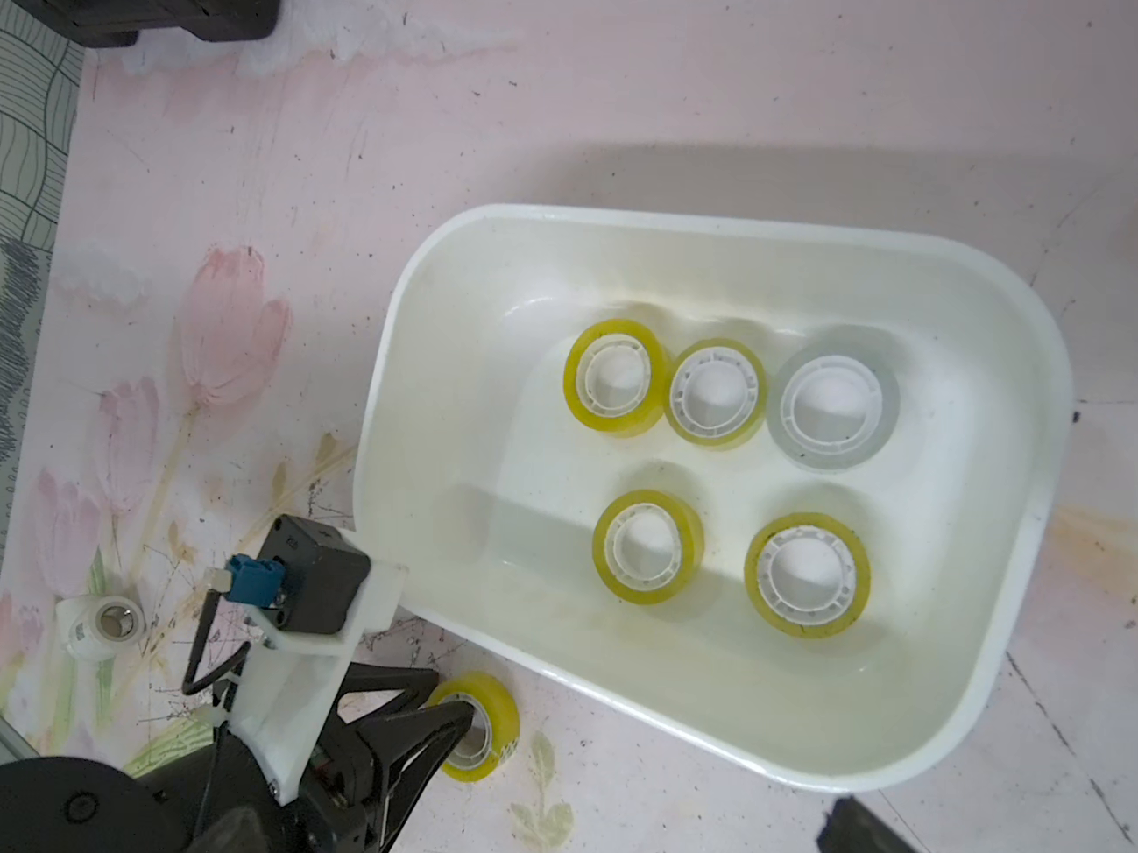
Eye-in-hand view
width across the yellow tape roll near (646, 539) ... 4.7 centimeters
